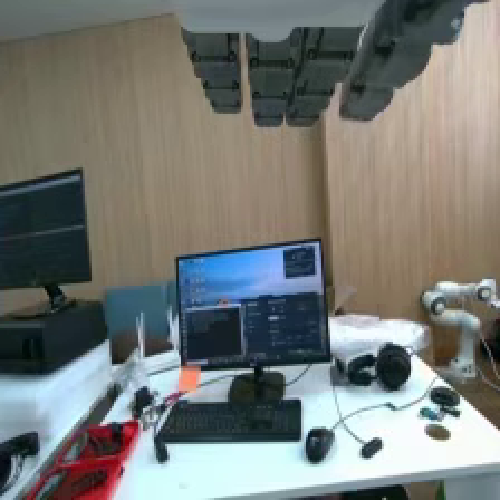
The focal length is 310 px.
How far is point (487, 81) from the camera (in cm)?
258.0
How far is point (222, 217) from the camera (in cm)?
285.6
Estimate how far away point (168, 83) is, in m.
2.797
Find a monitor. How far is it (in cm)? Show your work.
Pixel: (257, 309)
Opposite edges: (181, 328), (326, 316)
Apparent size = √((326 − 181)² + (328 − 316)²) = 145 px
Real size ≈ 52.2 cm
Distance from the camera = focal length × real size / apparent size = 310 × 52.2 / 145 = 111.6 cm
